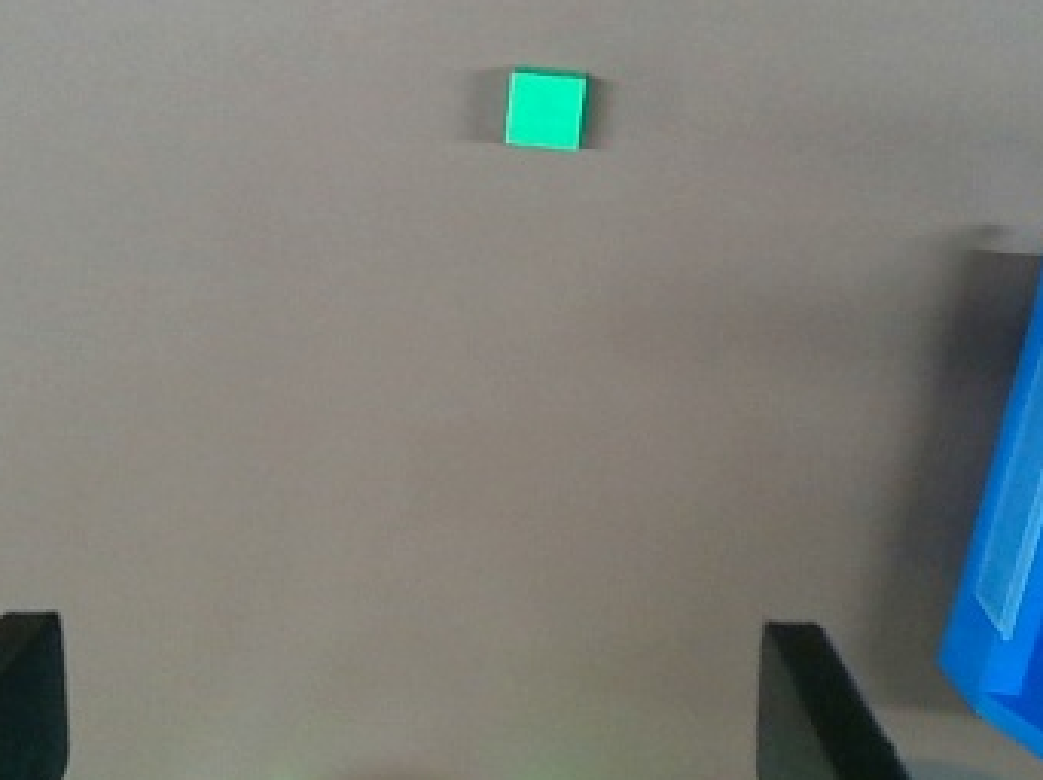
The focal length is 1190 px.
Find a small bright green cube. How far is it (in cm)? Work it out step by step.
Position in the image: (544, 99)
Endpoints: (506, 106), (582, 112)
Size in pixels = √((582 − 506)² + (112 − 106)²) = 76 px
Real size ≈ 3.7 cm
Distance from the camera = focal length × real size / size in pixels = 1190 × 3.7 / 76 = 57.9 cm
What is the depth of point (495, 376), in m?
0.633
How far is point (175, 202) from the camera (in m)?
0.622
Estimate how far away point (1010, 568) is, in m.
0.576
